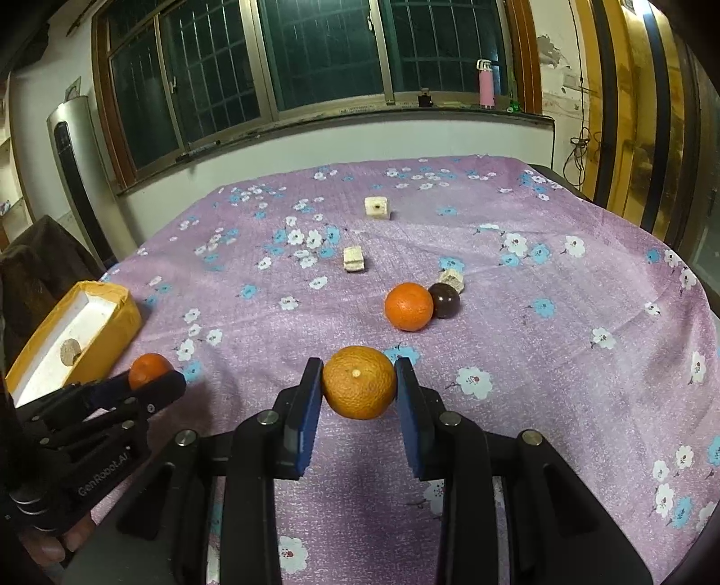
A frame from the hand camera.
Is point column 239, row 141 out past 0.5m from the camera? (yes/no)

yes

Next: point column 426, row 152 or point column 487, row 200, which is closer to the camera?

Point column 487, row 200 is in front.

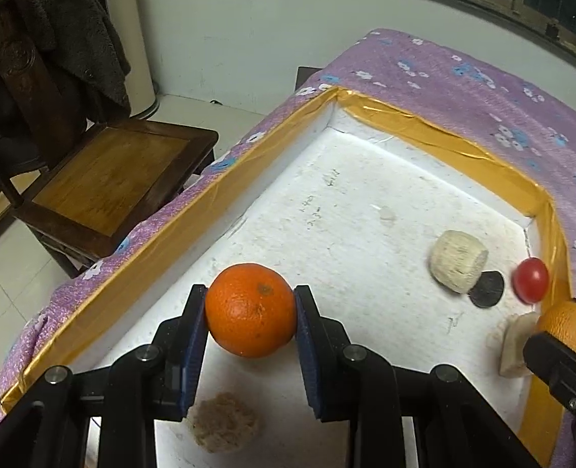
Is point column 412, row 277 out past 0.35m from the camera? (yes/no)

no

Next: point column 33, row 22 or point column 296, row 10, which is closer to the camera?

Point column 33, row 22 is in front.

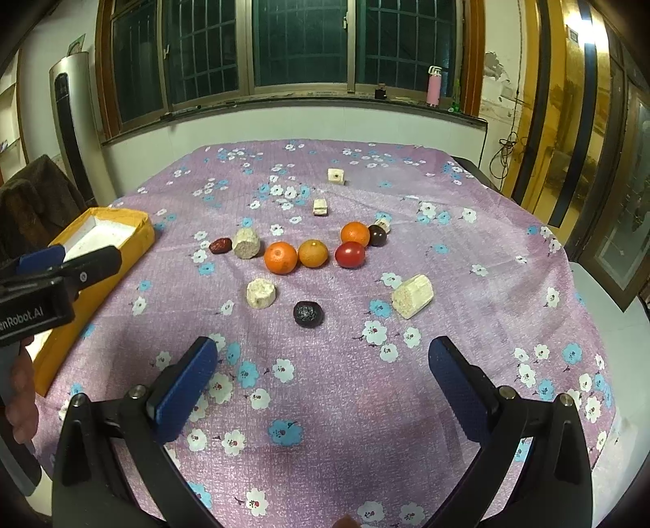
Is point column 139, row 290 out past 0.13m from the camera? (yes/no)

yes

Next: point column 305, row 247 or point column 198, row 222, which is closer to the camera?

Point column 305, row 247 is in front.

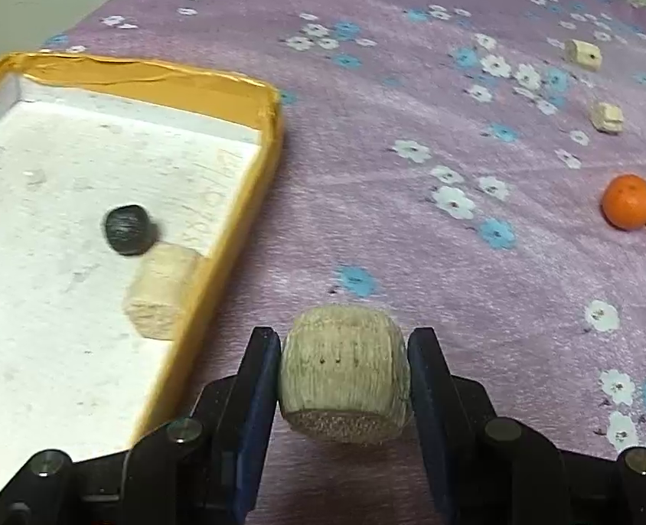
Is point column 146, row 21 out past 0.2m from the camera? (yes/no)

yes

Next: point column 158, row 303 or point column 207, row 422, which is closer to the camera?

Point column 207, row 422 is in front.

